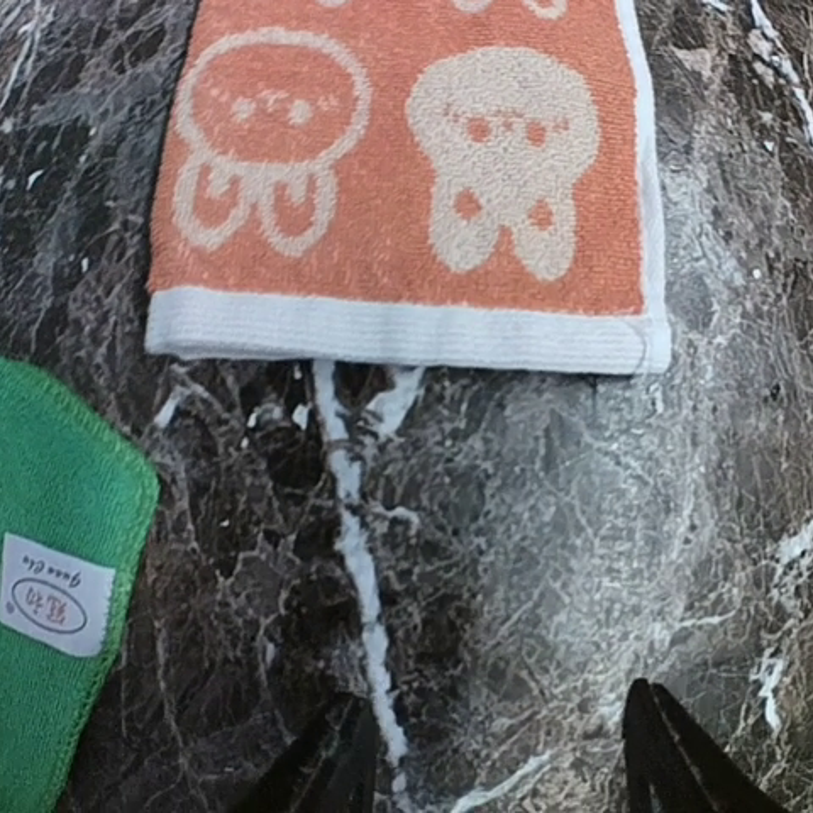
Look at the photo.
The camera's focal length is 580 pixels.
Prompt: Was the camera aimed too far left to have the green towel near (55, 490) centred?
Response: no

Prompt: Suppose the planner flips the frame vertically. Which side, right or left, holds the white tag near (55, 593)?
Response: left

